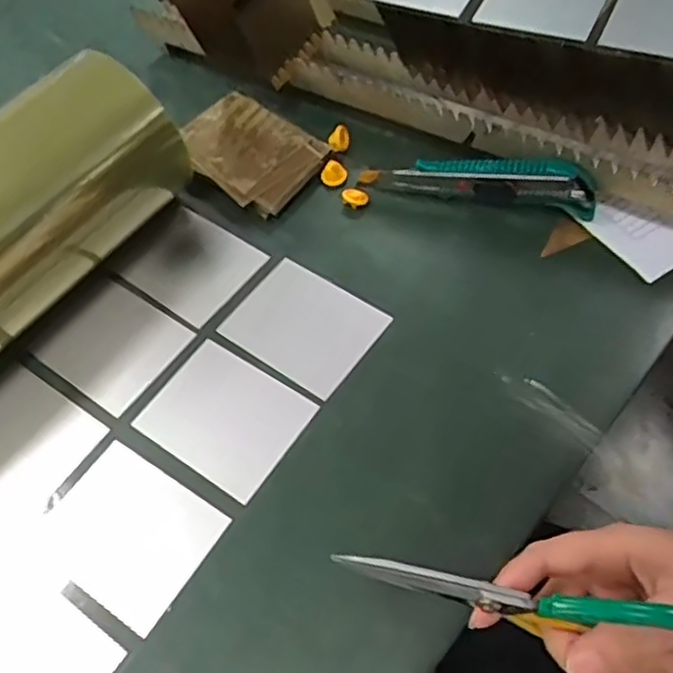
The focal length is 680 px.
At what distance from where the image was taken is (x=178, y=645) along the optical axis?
37.8 centimetres

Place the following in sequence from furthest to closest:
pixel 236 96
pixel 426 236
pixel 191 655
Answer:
pixel 236 96 → pixel 426 236 → pixel 191 655

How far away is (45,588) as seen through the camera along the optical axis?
399 millimetres

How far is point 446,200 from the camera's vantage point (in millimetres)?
525

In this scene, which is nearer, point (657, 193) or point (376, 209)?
point (657, 193)

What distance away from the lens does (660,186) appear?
470 mm

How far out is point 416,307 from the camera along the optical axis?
48.0 cm

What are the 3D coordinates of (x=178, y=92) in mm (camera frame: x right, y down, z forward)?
(-146, -226, 627)

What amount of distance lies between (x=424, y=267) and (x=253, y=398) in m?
0.157

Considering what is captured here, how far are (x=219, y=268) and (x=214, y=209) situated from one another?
59 millimetres

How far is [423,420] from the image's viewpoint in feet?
1.430

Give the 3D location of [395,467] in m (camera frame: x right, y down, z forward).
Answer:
(0.037, 0.082, 0.425)

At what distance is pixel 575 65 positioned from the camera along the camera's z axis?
1.507 feet

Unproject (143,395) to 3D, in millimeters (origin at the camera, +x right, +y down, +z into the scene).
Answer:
(-132, 41, 462)

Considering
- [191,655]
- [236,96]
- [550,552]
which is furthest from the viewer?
[236,96]

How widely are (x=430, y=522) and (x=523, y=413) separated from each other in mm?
90

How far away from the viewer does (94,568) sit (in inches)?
15.89

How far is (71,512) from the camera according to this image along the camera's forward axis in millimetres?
423

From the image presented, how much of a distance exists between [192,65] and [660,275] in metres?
0.445

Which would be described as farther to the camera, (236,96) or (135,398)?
(236,96)

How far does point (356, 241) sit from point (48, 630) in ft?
1.068

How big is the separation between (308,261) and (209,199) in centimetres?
10.6

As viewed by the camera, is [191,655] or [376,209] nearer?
[191,655]
